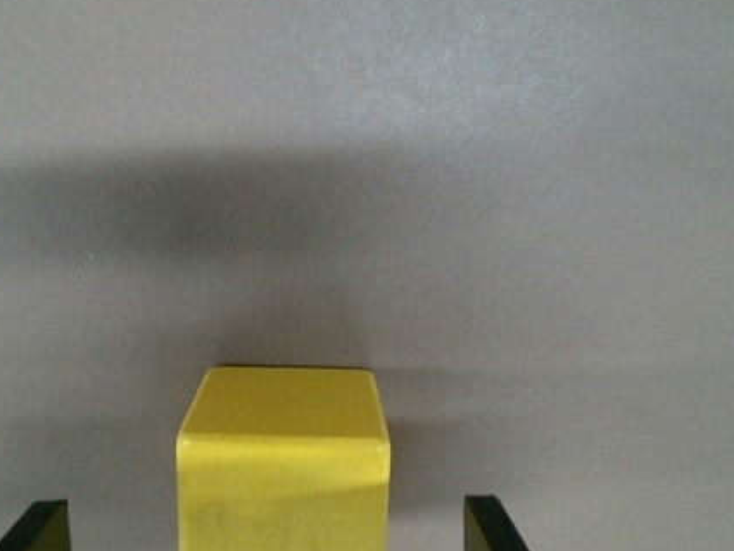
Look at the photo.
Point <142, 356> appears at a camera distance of 19.6 cm.
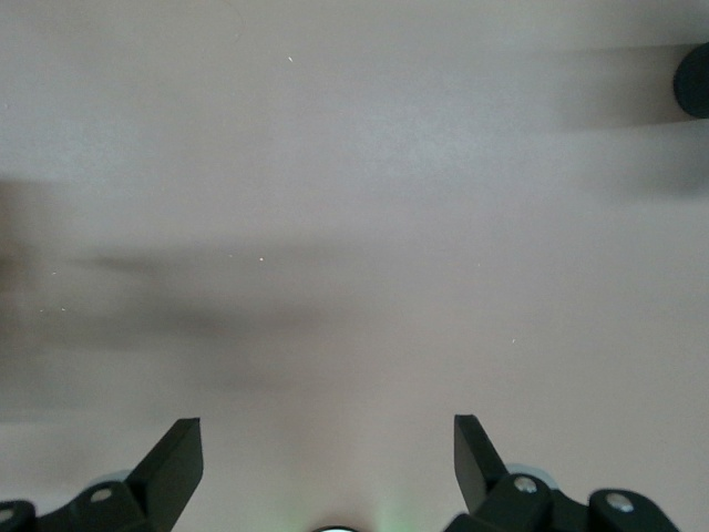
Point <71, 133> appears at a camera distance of 59.4 cm.
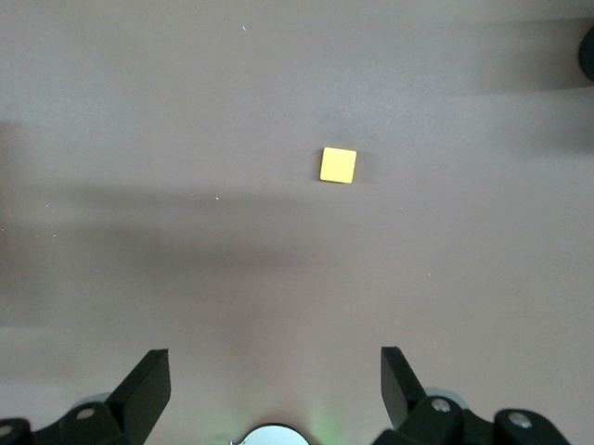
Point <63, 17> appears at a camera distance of 57.1 cm.
